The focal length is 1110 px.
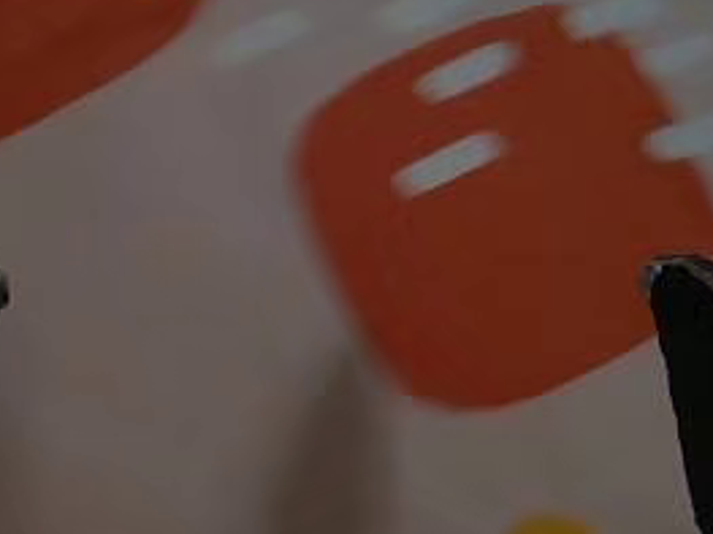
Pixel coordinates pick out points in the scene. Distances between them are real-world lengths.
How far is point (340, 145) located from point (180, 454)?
0.197 ft

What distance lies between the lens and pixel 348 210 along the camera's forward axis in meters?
0.19

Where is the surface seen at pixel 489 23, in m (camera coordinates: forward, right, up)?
(0.201, 0.024, 0.044)

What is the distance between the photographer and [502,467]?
18.8 centimetres

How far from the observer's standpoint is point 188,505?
191 mm

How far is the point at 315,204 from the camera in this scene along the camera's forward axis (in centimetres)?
19.2

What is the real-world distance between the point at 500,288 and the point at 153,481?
0.07 meters

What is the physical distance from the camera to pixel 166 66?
0.20 metres

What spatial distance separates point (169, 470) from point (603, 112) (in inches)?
3.84

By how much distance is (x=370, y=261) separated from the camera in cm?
19.0

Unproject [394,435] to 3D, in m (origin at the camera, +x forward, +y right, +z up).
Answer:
(0.188, 0.006, -0.028)

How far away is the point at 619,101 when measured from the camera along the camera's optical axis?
7.80 inches

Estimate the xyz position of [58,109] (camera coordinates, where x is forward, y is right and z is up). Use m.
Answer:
(0.199, -0.055, 0.029)

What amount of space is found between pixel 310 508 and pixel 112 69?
3.38 inches

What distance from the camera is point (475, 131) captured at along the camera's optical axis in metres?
0.20

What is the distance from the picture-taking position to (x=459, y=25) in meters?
0.20

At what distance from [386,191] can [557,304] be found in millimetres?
34

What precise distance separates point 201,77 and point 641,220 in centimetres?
8.1
